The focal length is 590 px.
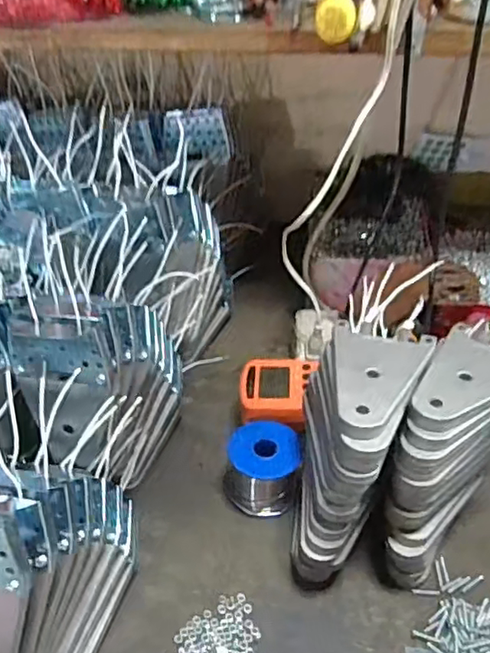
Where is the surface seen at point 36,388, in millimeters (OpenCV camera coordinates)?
(-149, 48, 406)

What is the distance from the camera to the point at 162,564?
1.505 ft

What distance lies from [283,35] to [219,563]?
1.382 ft

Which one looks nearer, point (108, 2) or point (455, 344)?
point (455, 344)

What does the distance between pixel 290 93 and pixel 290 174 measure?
0.091 metres

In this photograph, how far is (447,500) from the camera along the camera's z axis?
16.99 inches

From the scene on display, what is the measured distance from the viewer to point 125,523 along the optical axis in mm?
419

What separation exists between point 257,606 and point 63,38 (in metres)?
0.491

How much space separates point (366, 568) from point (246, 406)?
0.174 metres

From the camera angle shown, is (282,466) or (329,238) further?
(329,238)

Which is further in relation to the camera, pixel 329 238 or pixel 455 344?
pixel 329 238

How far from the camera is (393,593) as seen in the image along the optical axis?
1.458 ft

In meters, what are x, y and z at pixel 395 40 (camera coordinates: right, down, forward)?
(0.106, -0.197, 0.496)

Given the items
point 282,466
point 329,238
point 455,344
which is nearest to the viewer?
point 455,344

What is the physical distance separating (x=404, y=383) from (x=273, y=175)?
1.650ft

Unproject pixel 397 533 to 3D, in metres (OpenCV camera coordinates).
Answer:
(0.113, 0.157, 0.420)

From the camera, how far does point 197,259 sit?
23.34 inches

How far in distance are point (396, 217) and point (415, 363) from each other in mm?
383

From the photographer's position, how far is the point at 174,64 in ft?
2.530

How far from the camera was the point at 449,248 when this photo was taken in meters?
0.682

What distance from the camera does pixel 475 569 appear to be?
1.527 feet

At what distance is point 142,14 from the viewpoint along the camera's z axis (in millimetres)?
538

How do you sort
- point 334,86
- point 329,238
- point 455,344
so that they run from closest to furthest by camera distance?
point 455,344
point 329,238
point 334,86
